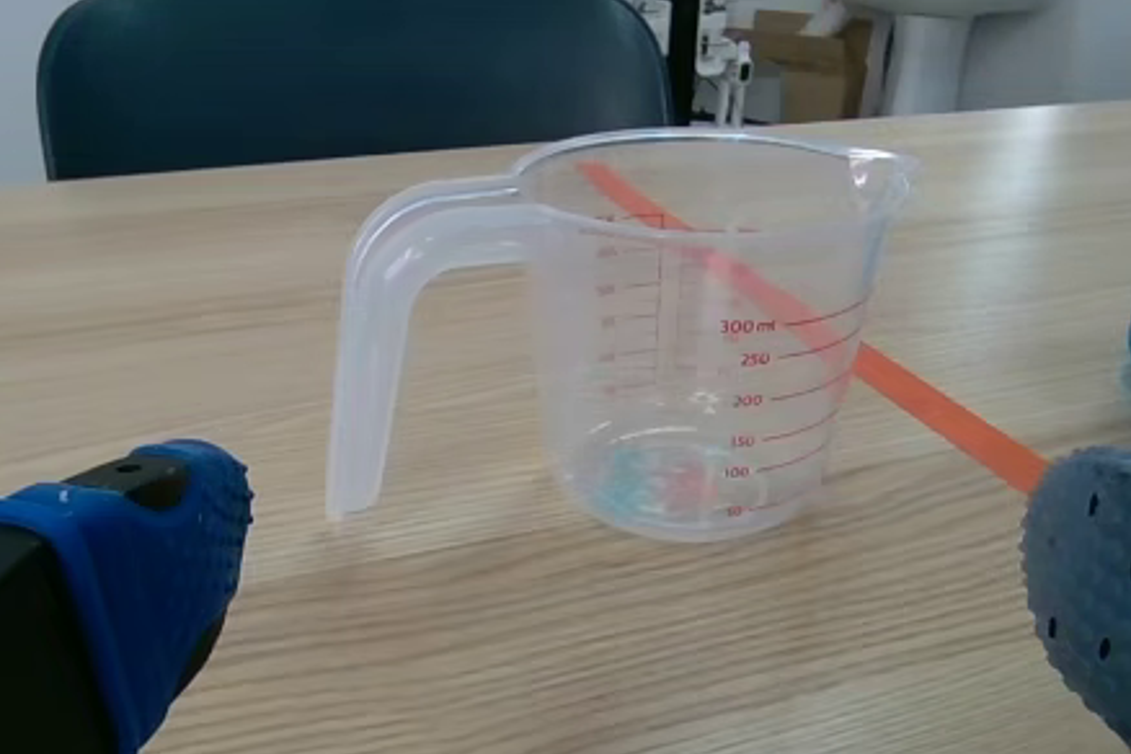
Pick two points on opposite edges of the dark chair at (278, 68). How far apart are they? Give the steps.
Physical size ≈ 42.9 cm
Edges: (38, 88), (653, 39)
Apparent size = √((653 - 38)² + (88 - 39)²) = 617 px
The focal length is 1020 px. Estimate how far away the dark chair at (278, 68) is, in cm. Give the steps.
Distance from the camera = focal length · physical size / apparent size = 1020 · 42.9 / 617 = 70.9 cm
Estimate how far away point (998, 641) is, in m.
0.24
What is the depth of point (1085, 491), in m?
0.10
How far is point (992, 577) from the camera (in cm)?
25.9
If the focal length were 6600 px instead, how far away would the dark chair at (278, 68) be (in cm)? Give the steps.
Distance from the camera = focal length · physical size / apparent size = 6600 · 42.9 / 617 = 458.9 cm
